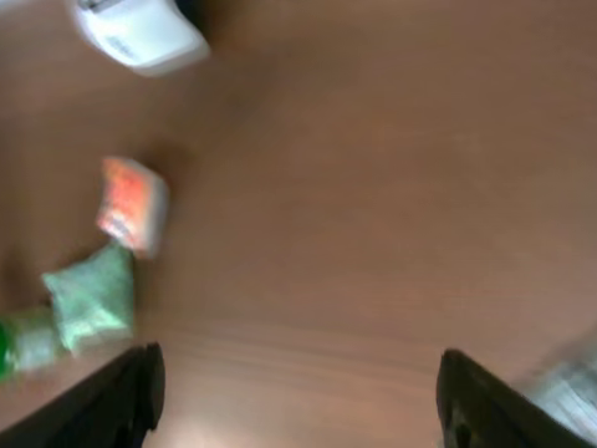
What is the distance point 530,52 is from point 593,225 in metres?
0.11

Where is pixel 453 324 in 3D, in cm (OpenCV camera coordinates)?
(10.3, 6.7, 27.2)

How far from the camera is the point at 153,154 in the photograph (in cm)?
38.4

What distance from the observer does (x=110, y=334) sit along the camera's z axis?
1.346 ft

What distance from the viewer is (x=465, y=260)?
269 mm

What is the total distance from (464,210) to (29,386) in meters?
0.52

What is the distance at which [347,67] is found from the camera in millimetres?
303

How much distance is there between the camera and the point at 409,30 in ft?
0.93

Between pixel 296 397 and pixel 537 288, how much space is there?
7.56 inches

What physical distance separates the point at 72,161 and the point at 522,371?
1.501 feet

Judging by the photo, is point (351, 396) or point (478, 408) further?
point (351, 396)

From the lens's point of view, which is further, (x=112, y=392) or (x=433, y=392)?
(x=433, y=392)

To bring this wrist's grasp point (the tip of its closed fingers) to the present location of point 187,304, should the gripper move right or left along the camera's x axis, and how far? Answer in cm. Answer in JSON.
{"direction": "left", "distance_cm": 9.9}

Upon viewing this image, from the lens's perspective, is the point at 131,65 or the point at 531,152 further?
the point at 131,65

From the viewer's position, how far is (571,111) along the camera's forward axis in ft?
0.80

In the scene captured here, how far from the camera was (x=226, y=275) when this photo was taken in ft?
1.14

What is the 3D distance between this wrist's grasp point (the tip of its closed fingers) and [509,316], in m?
0.21

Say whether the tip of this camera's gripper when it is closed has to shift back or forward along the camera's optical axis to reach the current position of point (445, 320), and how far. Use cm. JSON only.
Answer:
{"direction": "forward", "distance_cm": 17.9}

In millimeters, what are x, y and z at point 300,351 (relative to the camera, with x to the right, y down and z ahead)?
(1, 101, 319)

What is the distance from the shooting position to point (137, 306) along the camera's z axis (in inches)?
15.47

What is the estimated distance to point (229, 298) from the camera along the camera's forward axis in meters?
0.35

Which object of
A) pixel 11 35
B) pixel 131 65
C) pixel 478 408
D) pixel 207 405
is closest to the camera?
pixel 478 408

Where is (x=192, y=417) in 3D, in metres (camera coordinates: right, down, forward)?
(-0.097, 0.177, 0.366)

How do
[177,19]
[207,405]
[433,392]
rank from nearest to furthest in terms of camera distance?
[433,392] → [177,19] → [207,405]

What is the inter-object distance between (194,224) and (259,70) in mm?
145

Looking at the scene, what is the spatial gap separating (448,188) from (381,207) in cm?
4.7

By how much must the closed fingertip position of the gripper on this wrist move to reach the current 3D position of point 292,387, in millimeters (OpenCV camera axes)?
(-2, 96, 228)
